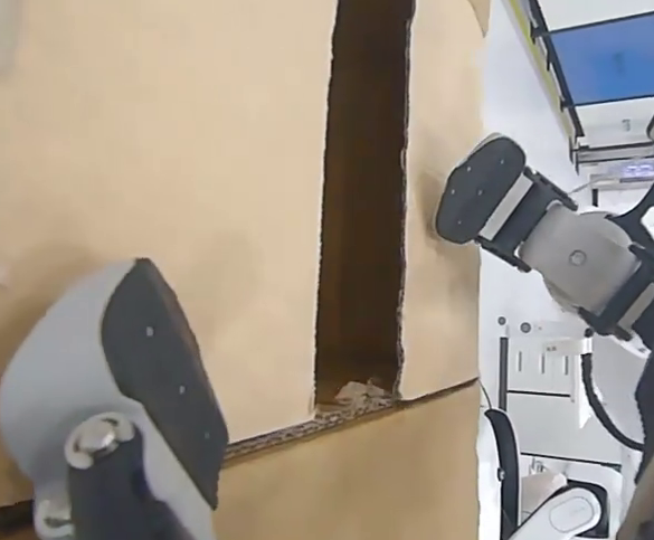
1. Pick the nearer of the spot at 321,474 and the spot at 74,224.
The spot at 74,224
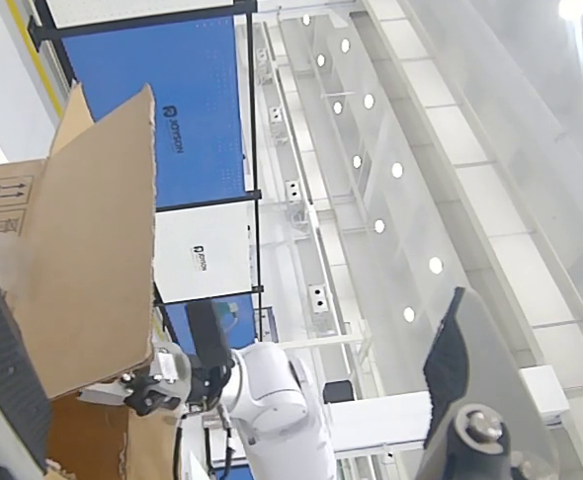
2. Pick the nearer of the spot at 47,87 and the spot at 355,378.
The spot at 47,87
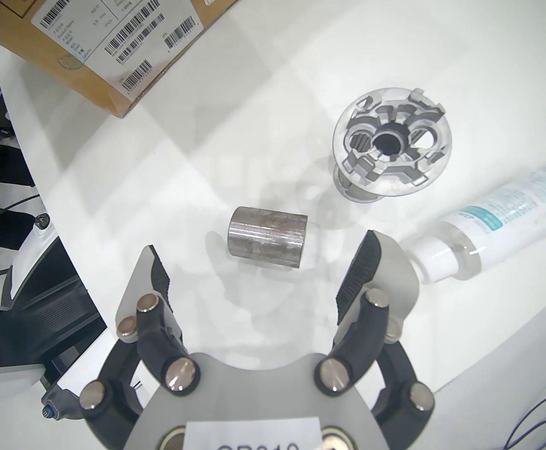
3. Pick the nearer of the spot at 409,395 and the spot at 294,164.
The spot at 409,395
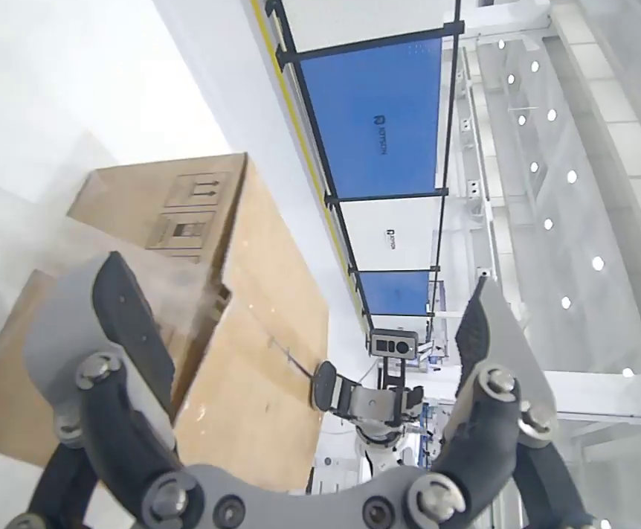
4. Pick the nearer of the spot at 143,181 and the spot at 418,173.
The spot at 143,181
